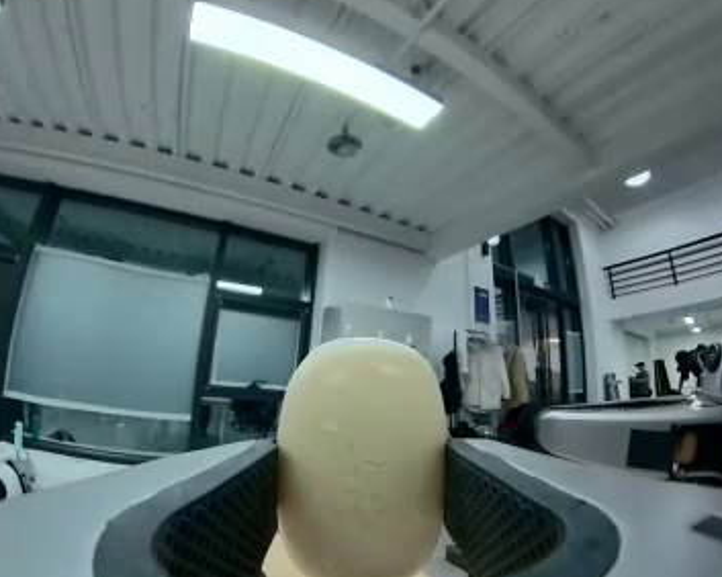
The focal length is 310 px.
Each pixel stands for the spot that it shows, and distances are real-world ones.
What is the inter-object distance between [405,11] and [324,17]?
1.473 feet

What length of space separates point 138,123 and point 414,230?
2769 mm

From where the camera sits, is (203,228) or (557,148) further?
(203,228)

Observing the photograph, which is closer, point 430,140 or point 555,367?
point 430,140

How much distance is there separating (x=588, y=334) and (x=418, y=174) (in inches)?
225.29

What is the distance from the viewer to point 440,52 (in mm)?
1199

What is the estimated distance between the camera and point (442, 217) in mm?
3112

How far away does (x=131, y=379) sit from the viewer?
6.902 ft

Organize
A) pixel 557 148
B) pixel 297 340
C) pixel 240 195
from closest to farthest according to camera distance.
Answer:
pixel 557 148
pixel 240 195
pixel 297 340

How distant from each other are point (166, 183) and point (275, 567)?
261.7 cm

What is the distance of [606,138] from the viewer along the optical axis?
68.72 inches

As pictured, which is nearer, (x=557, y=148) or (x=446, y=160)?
(x=557, y=148)

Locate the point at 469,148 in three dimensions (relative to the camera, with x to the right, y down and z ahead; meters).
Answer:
(0.795, -1.033, 2.099)

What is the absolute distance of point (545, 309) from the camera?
5.205 m

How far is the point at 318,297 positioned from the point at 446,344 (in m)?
1.540

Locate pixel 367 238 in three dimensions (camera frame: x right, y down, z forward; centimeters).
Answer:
(6.4, -51.9, 316.1)

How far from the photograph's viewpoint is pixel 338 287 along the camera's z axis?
288.4 cm

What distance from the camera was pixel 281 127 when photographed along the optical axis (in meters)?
2.013

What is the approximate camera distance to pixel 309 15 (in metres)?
1.223

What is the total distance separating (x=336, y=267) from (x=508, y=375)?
2.250m

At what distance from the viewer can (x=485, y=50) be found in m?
1.332

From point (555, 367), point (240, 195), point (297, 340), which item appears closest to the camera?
point (240, 195)

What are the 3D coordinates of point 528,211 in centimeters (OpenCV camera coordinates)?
(142.4, -65.7, 241.1)
